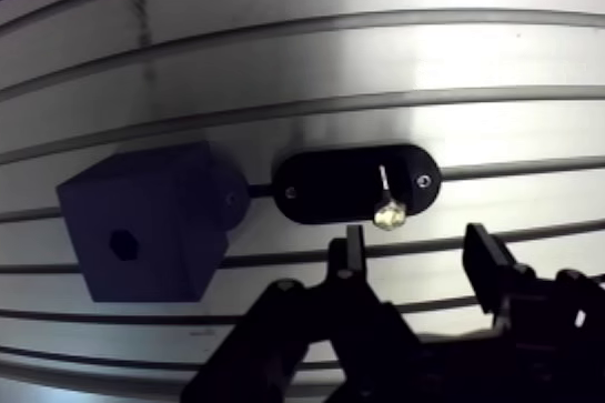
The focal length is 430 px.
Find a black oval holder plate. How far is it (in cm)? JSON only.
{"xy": [326, 184], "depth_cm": 25.6}
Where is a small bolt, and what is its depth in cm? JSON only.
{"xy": [424, 180], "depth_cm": 25.4}
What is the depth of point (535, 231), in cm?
28.7
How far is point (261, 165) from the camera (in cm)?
26.5
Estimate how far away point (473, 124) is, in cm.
25.5
